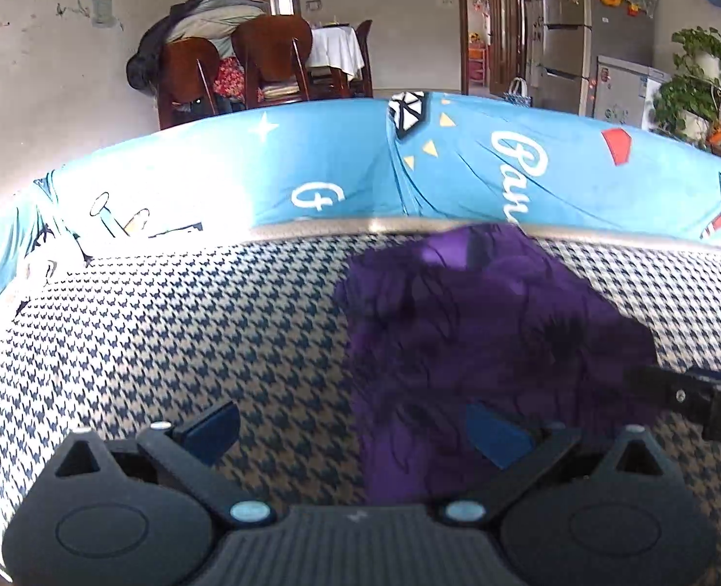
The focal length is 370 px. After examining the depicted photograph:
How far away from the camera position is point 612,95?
57.98 inches

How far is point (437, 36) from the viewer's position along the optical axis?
3190mm

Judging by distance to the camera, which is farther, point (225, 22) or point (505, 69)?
point (505, 69)

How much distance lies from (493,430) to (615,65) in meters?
2.290

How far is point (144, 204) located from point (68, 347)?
0.280 meters

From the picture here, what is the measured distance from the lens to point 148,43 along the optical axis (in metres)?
1.111

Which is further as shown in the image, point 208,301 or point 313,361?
point 208,301

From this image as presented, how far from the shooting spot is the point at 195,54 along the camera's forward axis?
1.231 m

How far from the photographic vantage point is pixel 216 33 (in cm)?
118.9

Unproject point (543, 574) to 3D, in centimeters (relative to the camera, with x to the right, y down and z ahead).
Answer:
(2.8, 4.2, 3.7)

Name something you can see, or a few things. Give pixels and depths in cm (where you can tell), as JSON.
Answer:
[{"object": "white-clothed table", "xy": [335, 45], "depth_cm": 156.1}, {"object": "blue printed blanket", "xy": [447, 168], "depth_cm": 46.6}, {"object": "crumpled purple garment", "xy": [485, 353], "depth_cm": 18.3}, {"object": "fridge", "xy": [572, 41]}, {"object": "houndstooth seat cushion", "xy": [179, 349], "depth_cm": 35.7}]

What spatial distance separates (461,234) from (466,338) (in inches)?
3.49

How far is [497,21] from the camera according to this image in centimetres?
330.4

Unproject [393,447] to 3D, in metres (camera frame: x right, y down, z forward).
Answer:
(0.017, 0.077, 0.171)

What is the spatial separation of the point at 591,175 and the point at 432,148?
0.243 meters

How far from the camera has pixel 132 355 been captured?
35.3 centimetres

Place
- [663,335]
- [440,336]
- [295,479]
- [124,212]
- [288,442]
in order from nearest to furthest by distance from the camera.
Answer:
[440,336], [295,479], [288,442], [663,335], [124,212]

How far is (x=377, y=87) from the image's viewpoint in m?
3.537
